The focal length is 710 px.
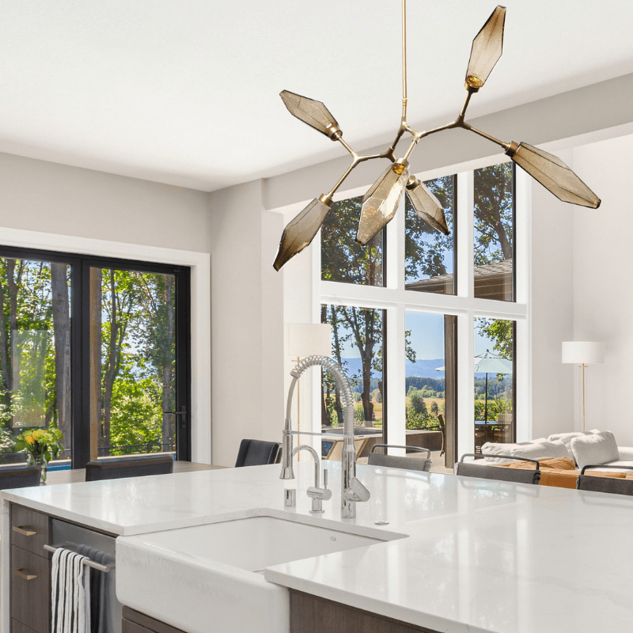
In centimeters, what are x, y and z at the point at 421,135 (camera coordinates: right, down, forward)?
(30, -52, 205)

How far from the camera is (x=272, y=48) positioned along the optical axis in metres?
3.38

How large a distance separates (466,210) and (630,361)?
9.39 feet

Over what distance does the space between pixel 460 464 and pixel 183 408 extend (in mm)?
3410

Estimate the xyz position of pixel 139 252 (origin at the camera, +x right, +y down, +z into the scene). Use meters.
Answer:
(-1.40, -0.51, 5.62)

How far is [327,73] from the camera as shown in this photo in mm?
3670

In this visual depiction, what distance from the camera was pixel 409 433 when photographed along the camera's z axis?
24.5 ft

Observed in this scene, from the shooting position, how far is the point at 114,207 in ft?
18.1

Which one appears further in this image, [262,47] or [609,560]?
[262,47]

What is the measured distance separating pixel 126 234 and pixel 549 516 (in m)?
4.38

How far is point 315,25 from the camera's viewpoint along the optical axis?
3.15 meters

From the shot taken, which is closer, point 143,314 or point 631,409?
point 143,314

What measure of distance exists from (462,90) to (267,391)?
278 centimetres

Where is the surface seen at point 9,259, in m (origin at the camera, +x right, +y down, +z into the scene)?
(-2.20, -0.41, 5.08)

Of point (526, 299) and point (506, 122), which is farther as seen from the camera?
point (526, 299)

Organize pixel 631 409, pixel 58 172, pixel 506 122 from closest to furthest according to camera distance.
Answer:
1. pixel 506 122
2. pixel 58 172
3. pixel 631 409

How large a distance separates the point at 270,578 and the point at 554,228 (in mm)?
8721

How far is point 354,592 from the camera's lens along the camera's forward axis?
4.07 feet

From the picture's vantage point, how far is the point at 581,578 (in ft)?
4.35

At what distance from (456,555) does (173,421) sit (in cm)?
470

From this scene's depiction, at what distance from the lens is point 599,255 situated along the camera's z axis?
9250 mm

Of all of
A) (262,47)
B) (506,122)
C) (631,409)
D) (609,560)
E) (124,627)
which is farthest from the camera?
(631,409)

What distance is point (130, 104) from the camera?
4062mm
